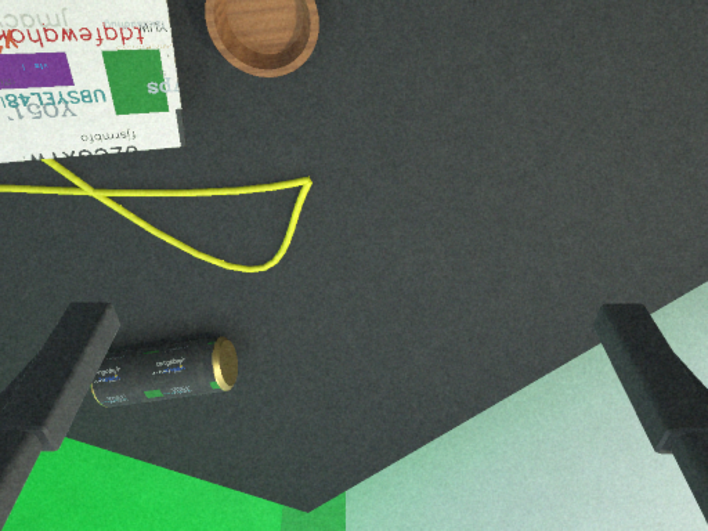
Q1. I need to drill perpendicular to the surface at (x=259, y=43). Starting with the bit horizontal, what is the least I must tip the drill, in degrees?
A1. 89

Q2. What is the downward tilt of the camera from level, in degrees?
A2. 48

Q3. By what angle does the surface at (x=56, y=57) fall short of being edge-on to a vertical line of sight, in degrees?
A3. 71

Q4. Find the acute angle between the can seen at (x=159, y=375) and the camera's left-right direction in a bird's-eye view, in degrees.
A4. 13

